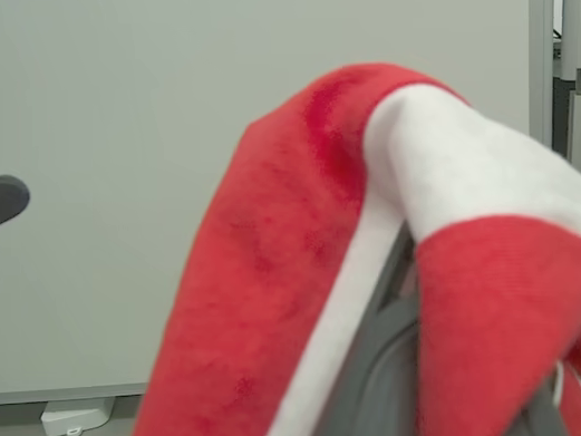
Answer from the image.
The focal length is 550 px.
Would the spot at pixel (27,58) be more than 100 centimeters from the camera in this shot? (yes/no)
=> No.
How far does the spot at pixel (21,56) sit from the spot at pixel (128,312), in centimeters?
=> Measured in 3D, the distance from the spot at pixel (128,312) to the spot at pixel (21,56) is 37 centimeters.
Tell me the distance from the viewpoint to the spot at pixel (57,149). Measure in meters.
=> The estimated depth of the spot at pixel (57,149) from the camera is 0.79 meters.
